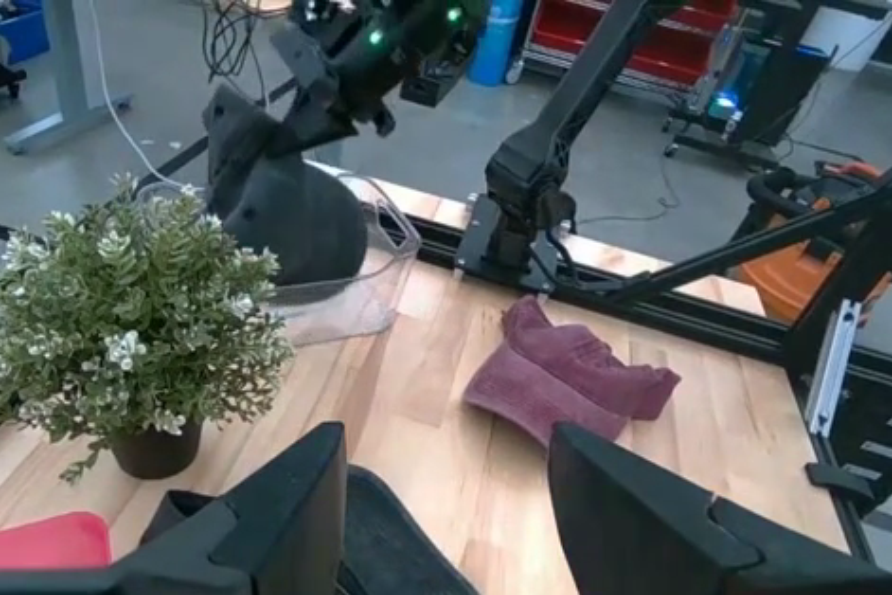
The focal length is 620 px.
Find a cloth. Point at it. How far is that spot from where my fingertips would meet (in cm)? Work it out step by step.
Where the fingertips would meet: at (452, 454), depth ≈ 11.0 cm
Cloth: at (552, 379), depth ≈ 58.9 cm
Ahead = object depth - fingertip depth = 58.9 - 11.0 = 47.9 cm
Right of the fingertips ≈ 14.0 cm
Down from the fingertips ≈ 1.2 cm
Distance = sqrt(ahead^2 + right^2 + down^2) = sqrt(47.9^2 + 14.0^2 + 1.2^2) = 49.9 cm
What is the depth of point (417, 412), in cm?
59.4
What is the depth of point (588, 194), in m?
3.247
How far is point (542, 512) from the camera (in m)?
0.528
